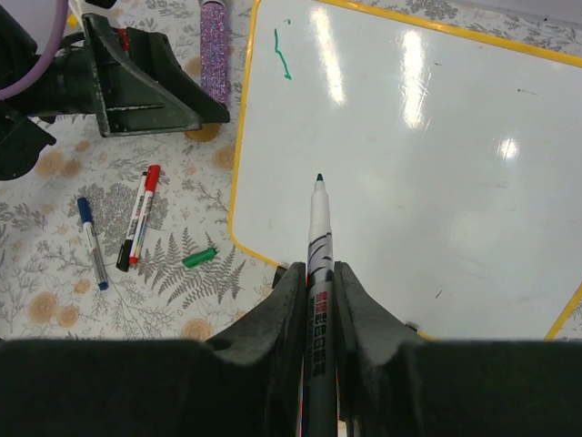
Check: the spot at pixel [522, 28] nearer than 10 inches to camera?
No

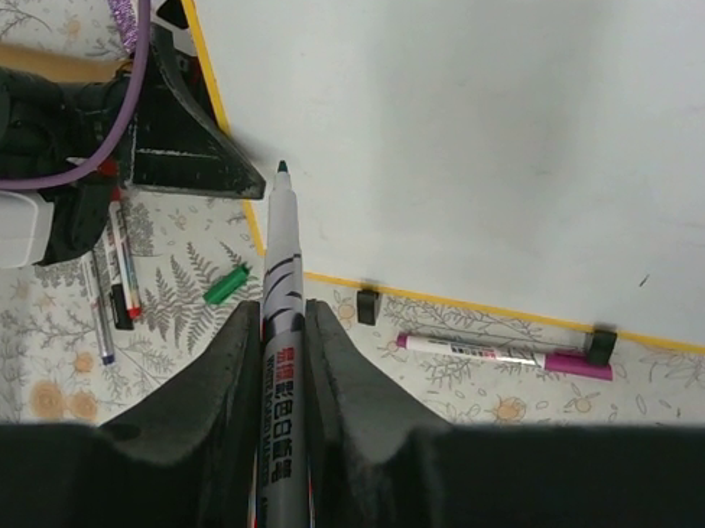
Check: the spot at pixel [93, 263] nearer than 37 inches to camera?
Yes

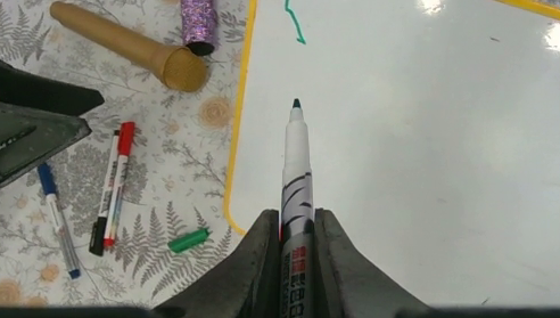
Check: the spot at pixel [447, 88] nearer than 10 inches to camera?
No

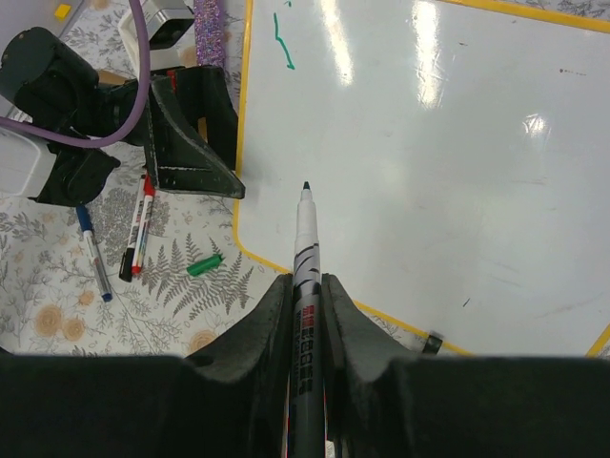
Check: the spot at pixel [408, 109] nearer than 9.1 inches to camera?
No

